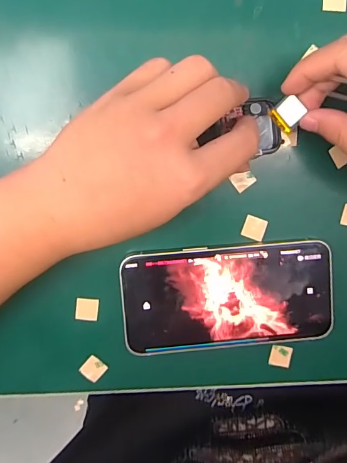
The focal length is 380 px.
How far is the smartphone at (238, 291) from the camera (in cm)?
26.8
